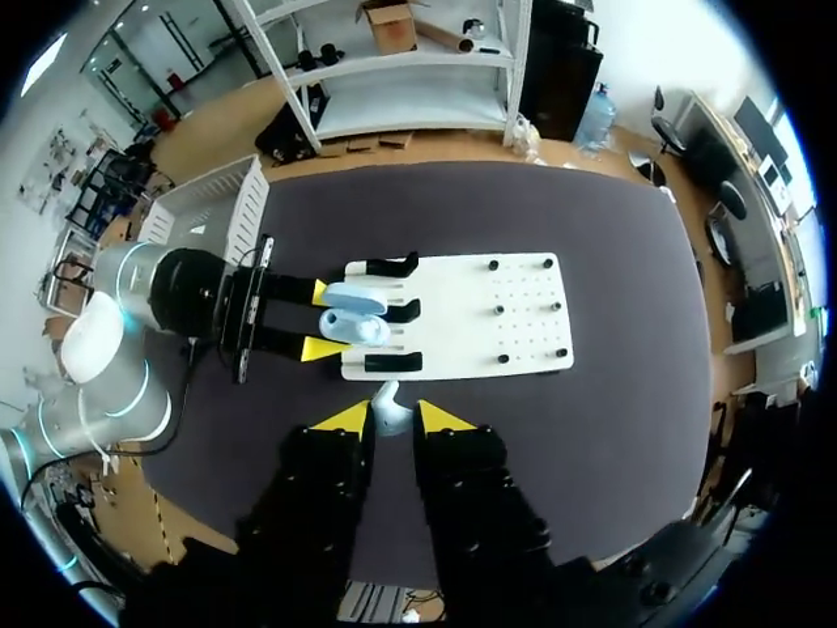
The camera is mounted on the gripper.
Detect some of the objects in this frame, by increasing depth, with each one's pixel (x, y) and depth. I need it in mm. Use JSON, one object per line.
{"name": "white pegboard", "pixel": [488, 314], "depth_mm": 333}
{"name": "white plastic basket", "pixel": [219, 212], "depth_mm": 466}
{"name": "blue water jug", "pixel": [599, 115], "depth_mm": 1014}
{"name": "white metal shelf", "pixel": [424, 105], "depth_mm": 1312}
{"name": "cardboard box", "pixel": [364, 143], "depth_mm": 1397}

